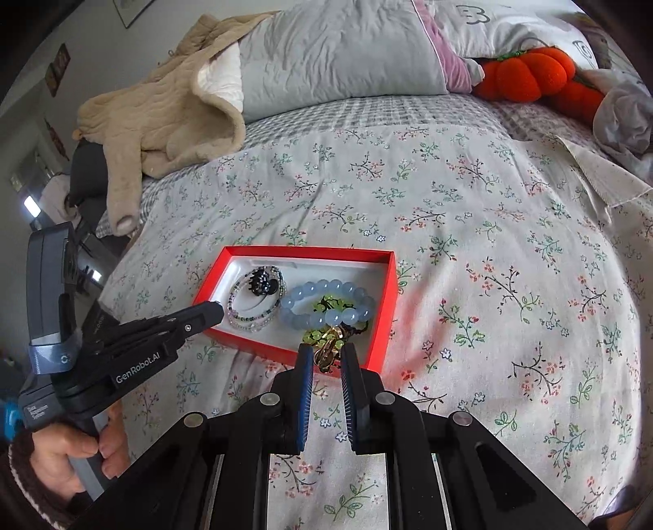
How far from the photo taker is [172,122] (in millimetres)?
665

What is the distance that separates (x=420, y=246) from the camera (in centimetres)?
24.7

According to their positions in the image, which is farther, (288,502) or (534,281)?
(534,281)

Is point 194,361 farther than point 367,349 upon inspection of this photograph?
Yes

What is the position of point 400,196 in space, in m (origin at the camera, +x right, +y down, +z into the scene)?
(0.098, -0.123, 0.315)

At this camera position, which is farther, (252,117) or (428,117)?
(252,117)

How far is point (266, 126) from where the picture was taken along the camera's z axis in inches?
22.16

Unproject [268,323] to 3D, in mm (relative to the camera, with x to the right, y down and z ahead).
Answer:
(-51, 31, 209)

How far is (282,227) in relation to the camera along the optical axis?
0.322m

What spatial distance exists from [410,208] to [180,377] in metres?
0.344

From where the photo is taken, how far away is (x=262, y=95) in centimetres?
54.9

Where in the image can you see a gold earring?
[327,354]

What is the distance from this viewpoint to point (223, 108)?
0.435m

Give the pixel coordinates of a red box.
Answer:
(388, 301)

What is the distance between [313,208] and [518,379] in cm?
31.2

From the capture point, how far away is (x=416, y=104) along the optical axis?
436mm

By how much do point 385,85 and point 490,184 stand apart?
0.417m

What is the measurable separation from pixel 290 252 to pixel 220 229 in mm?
232

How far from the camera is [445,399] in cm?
16.5
